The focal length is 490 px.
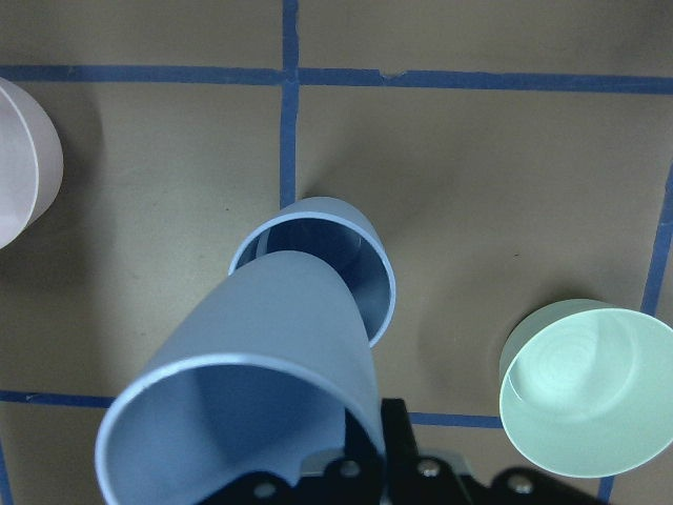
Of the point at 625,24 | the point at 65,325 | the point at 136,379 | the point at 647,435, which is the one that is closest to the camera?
the point at 136,379

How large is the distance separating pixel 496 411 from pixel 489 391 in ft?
0.058

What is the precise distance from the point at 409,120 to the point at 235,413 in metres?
0.201

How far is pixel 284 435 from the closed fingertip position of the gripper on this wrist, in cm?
4.9

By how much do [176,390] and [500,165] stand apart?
0.763ft

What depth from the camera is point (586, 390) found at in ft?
1.138

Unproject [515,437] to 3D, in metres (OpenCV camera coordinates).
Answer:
(0.114, 0.119, 0.315)

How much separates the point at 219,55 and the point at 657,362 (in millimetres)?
339

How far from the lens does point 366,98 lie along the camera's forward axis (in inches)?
11.83

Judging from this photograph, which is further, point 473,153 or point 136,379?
point 473,153

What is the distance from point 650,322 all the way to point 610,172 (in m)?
0.094

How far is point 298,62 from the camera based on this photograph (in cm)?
29.7

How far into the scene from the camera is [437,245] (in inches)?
12.77

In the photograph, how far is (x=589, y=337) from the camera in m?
0.334

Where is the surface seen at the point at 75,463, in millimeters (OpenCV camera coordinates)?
(-212, 170, 393)

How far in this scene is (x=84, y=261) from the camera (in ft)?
1.120

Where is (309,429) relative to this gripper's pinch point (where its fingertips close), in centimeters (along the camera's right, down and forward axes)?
(-2.3, 1.3, 3.4)

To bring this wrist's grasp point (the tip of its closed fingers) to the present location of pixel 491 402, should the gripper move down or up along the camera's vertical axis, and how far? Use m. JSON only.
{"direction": "down", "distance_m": 0.051}

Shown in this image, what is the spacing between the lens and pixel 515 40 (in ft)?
0.939

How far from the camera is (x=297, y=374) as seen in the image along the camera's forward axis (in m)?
0.126

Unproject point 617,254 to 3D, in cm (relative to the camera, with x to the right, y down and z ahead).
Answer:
(18.2, 0.1, 31.9)

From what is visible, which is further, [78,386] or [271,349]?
[78,386]

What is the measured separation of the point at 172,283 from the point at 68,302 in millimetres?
80

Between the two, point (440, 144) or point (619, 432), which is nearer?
point (440, 144)

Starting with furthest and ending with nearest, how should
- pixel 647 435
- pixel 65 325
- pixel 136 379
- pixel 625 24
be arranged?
1. pixel 65 325
2. pixel 647 435
3. pixel 625 24
4. pixel 136 379

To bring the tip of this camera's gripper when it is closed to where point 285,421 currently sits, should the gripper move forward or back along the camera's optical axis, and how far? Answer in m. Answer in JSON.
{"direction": "forward", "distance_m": 0.038}

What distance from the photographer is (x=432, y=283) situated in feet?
1.089
